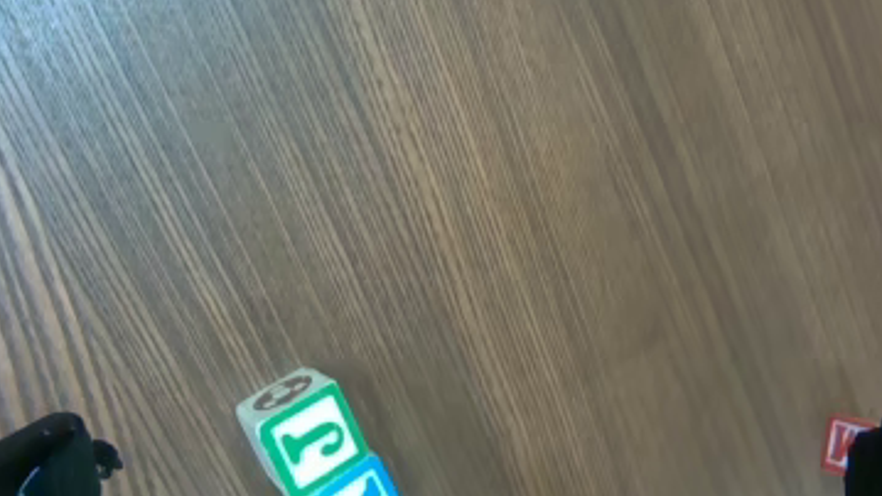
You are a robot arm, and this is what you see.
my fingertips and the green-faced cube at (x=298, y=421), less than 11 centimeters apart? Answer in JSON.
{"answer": false}
